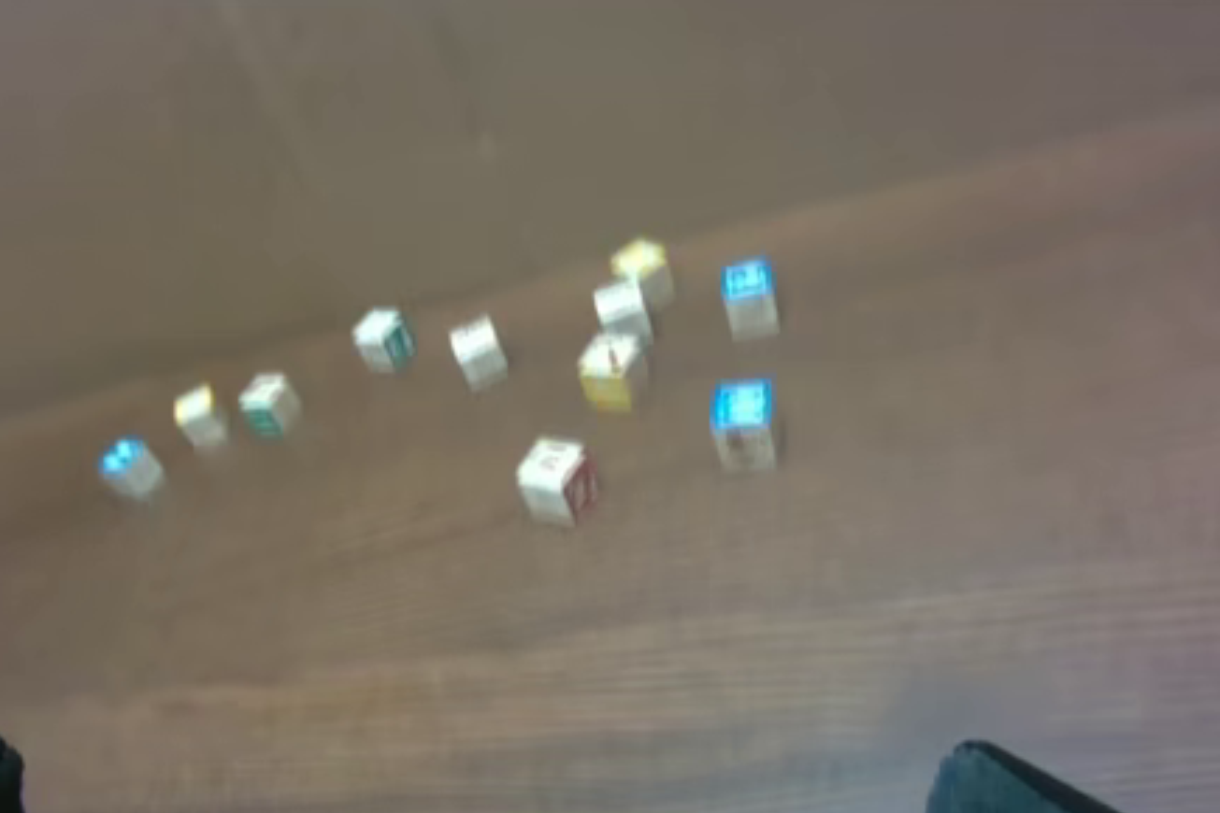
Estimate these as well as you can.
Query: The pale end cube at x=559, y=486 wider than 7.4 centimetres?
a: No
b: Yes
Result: a
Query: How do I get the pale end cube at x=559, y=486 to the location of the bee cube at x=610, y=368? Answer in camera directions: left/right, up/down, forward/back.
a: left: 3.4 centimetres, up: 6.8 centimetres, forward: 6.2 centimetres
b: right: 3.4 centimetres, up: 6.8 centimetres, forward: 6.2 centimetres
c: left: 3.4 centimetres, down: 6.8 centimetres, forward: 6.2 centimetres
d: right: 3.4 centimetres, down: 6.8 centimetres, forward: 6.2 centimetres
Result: b
